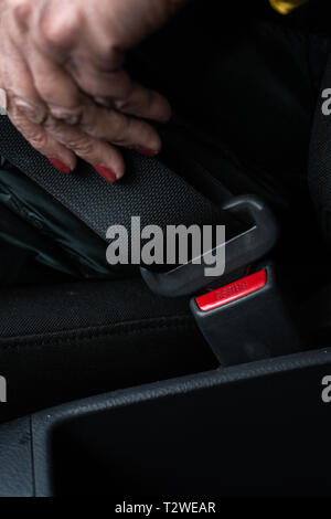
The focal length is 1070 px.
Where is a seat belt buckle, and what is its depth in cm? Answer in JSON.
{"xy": [228, 250], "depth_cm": 46.7}
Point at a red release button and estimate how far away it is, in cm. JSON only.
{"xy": [232, 292], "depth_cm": 47.4}
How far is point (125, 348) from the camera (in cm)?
50.1
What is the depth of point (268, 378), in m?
0.450
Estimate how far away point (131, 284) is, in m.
0.517
